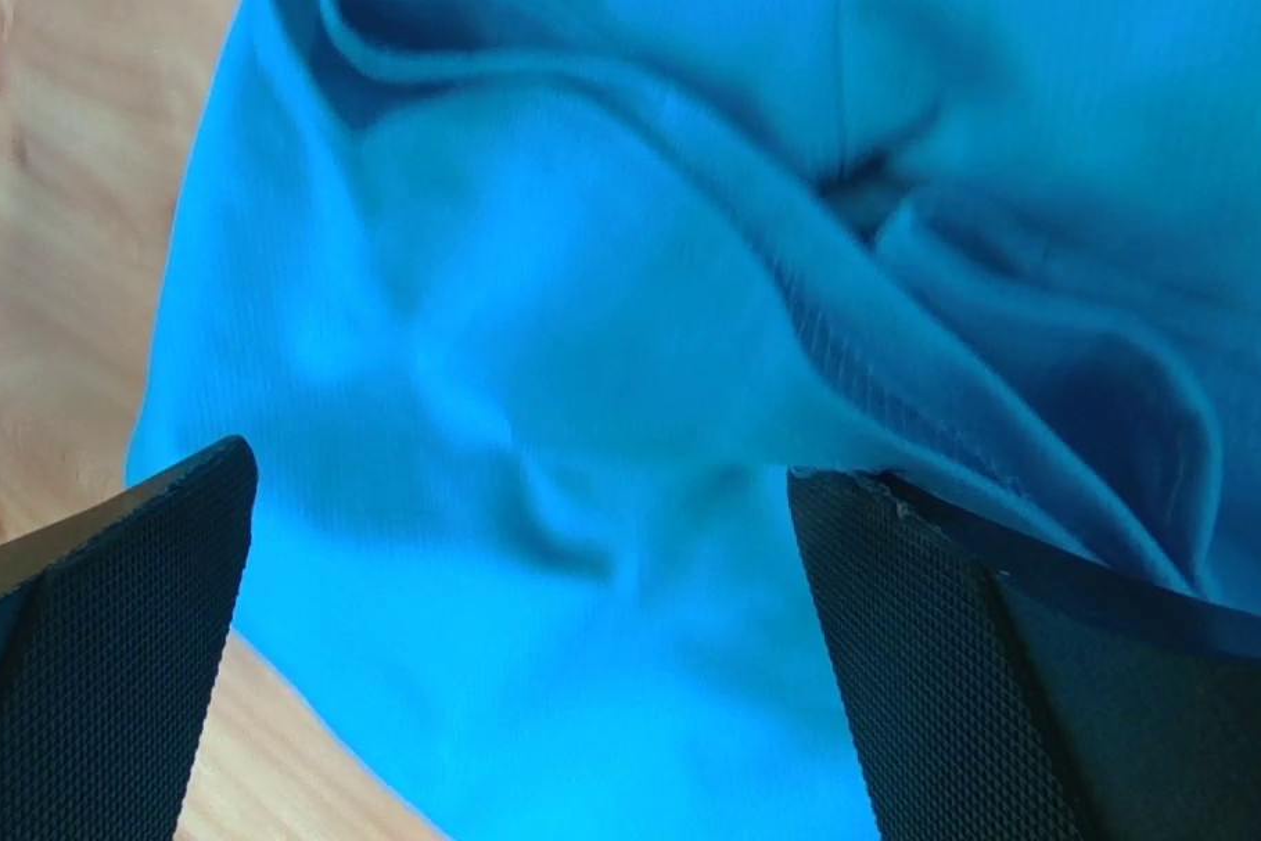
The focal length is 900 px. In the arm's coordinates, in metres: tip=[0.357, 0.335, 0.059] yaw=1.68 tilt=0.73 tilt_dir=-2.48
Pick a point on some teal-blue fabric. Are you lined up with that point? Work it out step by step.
Teal-blue fabric: pixel (760, 160)
Where the gripper would land, going straight down: (560, 416)
Offset right in the picture ≈ 0.033 m
Offset up in the picture ≈ 0.046 m
Picture right, in the arm's axes = (cos(yaw), sin(yaw)) = (cos(1.68), sin(1.68)) = (-0.109, 0.994)
Picture up, in the arm's axes = (-sin(yaw), cos(yaw)) = (-0.994, -0.109)
Move = offset right · picture right + offset up · picture up = 0.033 · (-0.109, 0.994) + 0.046 · (-0.994, -0.109) = (-0.049, 0.028) m
New position = tip + move = (0.357, 0.335) + (-0.049, 0.028) = (0.308, 0.363) m
Length of the move = √((-0.049)² + 0.028²) = 0.056 m
Lined up (within 0.02 m)? 0.056 ≥ 0.02, so no
